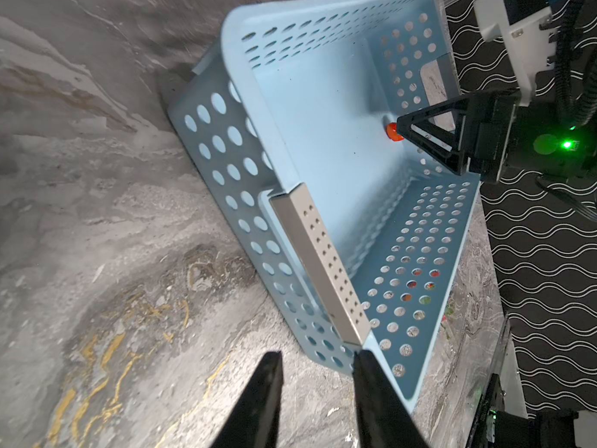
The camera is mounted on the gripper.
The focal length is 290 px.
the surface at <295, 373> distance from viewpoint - 22.0 cm
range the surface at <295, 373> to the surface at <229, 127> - 17.0 cm
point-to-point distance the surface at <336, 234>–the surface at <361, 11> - 16.8 cm
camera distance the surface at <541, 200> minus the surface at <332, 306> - 44.9 cm
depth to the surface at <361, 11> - 20.1 cm
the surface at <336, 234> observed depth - 26.5 cm
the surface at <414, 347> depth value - 19.7 cm
